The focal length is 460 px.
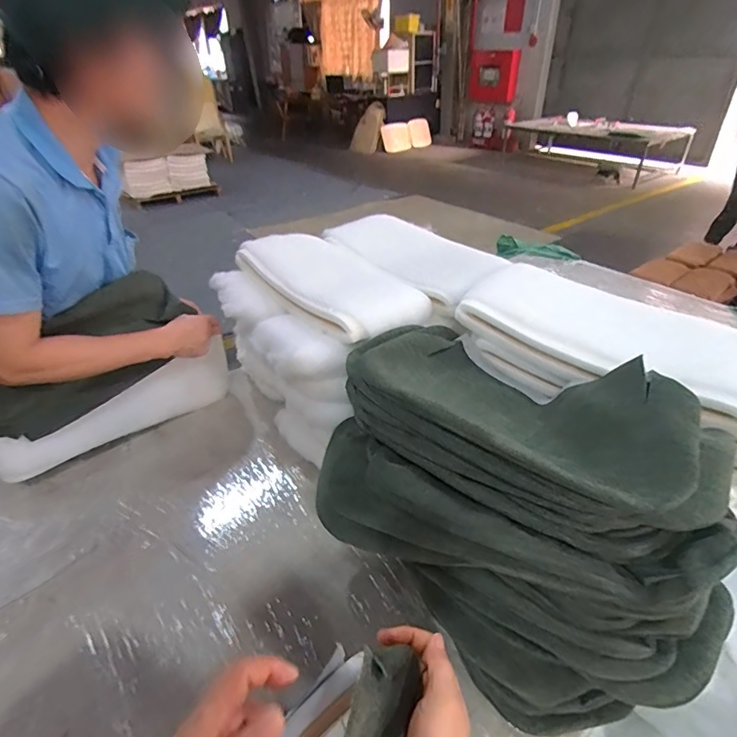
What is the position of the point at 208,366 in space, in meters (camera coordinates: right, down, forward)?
(-0.358, -0.003, 1.031)

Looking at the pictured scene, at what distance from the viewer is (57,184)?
2.368 ft

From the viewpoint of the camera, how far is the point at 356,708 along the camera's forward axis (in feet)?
1.25

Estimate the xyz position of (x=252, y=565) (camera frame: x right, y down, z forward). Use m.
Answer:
(-0.194, 0.328, 0.768)

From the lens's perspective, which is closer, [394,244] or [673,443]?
[673,443]

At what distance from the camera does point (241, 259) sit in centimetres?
104.3

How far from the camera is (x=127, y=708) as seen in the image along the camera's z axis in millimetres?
608

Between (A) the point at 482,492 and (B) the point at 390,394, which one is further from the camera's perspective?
(B) the point at 390,394

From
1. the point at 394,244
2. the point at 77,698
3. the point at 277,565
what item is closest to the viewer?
the point at 77,698

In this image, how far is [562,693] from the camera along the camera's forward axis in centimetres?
53.6

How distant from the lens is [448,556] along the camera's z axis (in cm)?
55.4

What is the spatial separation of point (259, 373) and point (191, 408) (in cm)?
17.2

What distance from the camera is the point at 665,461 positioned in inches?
18.85

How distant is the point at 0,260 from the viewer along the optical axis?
0.67 m

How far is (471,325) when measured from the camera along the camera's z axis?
2.685ft

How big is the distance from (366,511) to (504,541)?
18.3 cm

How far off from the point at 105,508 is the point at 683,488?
0.90m

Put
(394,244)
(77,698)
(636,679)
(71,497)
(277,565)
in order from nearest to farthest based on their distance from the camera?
(636,679) → (77,698) → (277,565) → (71,497) → (394,244)

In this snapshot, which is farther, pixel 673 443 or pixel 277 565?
pixel 277 565

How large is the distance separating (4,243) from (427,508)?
69.0 centimetres

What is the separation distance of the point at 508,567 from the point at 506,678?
0.15 metres

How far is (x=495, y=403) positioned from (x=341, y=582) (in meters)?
0.37

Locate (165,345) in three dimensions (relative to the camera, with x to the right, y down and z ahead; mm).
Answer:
(-403, -46, 914)
